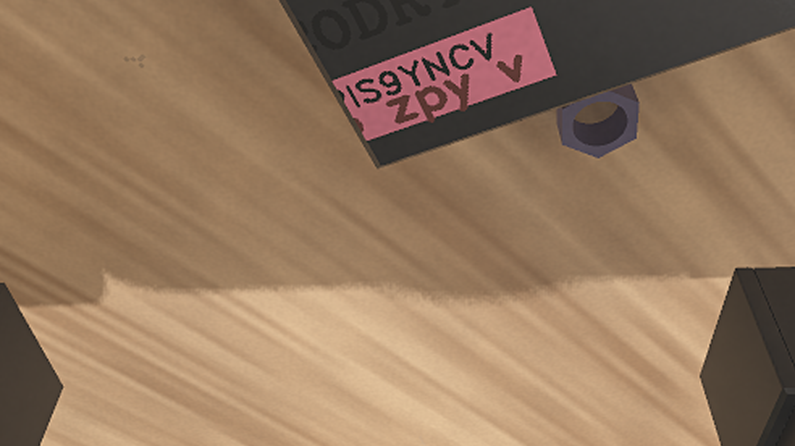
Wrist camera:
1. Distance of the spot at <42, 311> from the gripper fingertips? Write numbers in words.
Two inches.
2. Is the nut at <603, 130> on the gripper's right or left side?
Right.
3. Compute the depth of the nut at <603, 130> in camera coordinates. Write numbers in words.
Four inches.
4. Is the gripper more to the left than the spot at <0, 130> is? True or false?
False.
